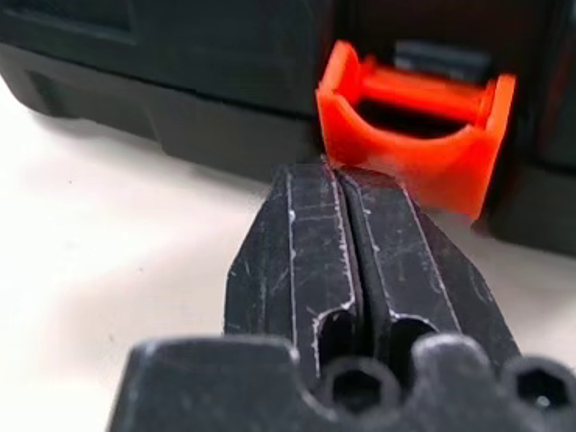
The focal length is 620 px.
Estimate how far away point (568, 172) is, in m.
0.103
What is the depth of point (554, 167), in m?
0.103
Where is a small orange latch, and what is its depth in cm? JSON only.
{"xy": [446, 172], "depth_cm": 9.7}
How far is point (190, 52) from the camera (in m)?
0.118
